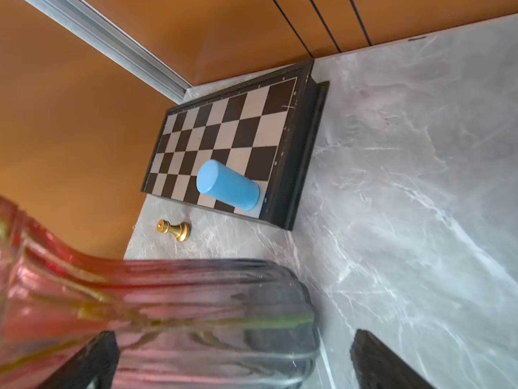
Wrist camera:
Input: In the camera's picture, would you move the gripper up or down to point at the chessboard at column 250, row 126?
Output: Go up.
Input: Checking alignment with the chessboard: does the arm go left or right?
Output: Right!
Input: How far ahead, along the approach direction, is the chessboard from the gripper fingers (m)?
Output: Roughly 0.226 m.
